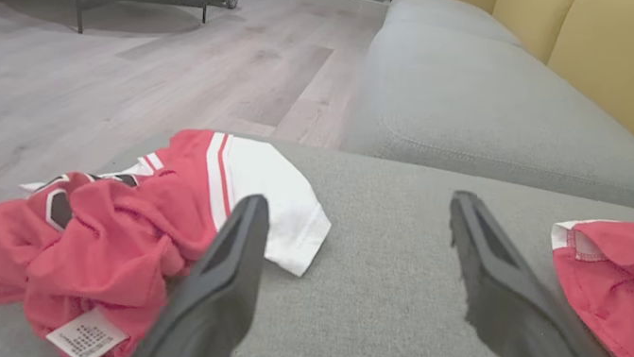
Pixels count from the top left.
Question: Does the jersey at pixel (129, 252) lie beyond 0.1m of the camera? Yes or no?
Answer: Yes.

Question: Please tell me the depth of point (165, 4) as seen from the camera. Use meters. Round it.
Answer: 2.40m.

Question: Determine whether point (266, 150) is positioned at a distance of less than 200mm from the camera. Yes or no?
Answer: No.

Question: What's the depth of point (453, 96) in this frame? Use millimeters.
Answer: 812mm.

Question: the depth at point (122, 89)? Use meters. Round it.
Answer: 1.52m.

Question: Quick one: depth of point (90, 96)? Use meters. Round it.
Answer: 1.43m.

